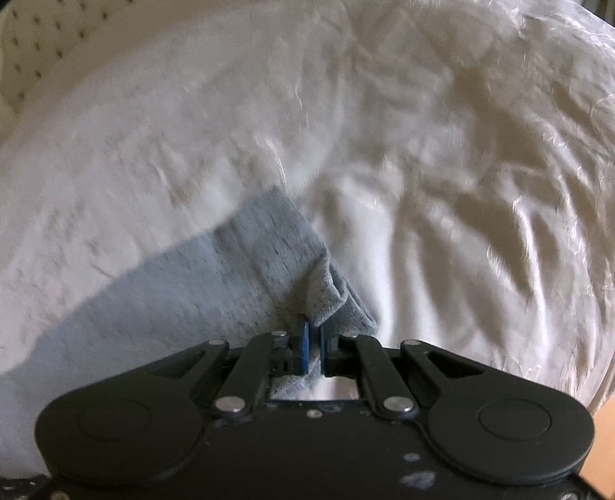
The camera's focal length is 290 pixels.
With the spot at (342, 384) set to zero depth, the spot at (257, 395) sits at -9cm.
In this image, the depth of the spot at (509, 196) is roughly 17cm.
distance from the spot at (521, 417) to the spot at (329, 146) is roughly 24cm
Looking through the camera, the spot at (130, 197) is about 27cm away.
